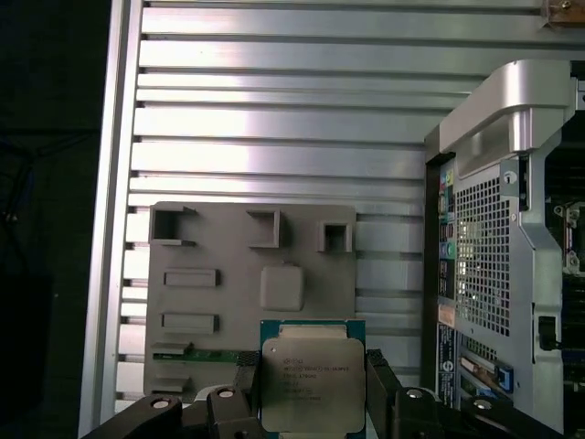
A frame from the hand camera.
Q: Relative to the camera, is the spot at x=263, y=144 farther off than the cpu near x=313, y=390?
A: yes
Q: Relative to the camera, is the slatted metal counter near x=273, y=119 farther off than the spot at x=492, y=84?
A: yes
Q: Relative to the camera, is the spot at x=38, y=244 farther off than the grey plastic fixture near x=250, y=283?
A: yes
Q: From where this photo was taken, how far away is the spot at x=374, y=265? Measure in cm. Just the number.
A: 38.7
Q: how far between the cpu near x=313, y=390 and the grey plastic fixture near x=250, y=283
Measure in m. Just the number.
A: 0.239
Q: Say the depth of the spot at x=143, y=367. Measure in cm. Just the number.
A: 37.8
